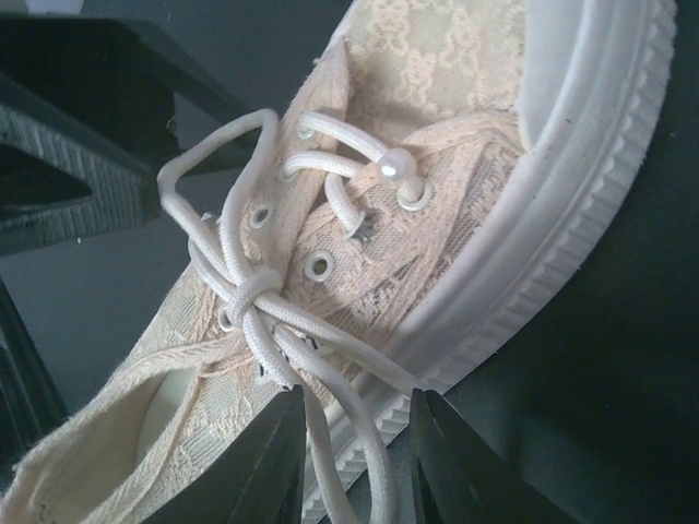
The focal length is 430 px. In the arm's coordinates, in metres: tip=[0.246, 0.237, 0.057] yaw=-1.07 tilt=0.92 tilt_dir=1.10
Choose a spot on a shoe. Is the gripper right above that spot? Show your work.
Shoe: at (484, 126)
Going straight down, the gripper lands at: (365, 411)
Offset right in the picture ≈ 0.033 m
Offset up in the picture ≈ 0.063 m
Picture right, in the arm's axes = (cos(yaw), sin(yaw)) = (cos(-1.07), sin(-1.07)) = (0.480, -0.877)
Picture up, in the arm's axes = (-sin(yaw), cos(yaw)) = (0.877, 0.480)
Move = offset right × picture right + offset up × picture up = 0.033 × (0.480, -0.877) + 0.063 × (0.877, 0.480) = (0.071, 0.001) m
Target = tip + move = (0.246, 0.237) + (0.071, 0.001) = (0.317, 0.238) m
Length of the move = √(0.071² + 0.001²) = 0.071 m
Lined up (within 0.02 m)? 0.071 ≥ 0.02, so no
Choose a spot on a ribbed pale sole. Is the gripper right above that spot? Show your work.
Ribbed pale sole: at (579, 229)
Going straight down, the gripper lands at: (365, 411)
Offset right in the picture ≈ 0.045 m
Offset up in the picture ≈ 0.044 m
Picture right, in the arm's axes = (cos(yaw), sin(yaw)) = (cos(-1.07), sin(-1.07)) = (0.480, -0.877)
Picture up, in the arm's axes = (-sin(yaw), cos(yaw)) = (0.877, 0.480)
Move = offset right × picture right + offset up × picture up = 0.045 × (0.480, -0.877) + 0.044 × (0.877, 0.480) = (0.060, -0.018) m
Target = tip + move = (0.246, 0.237) + (0.060, -0.018) = (0.306, 0.219) m
Length of the move = √(0.060² + (-0.018)²) = 0.063 m
Lined up (within 0.02 m)? 0.063 ≥ 0.02, so no
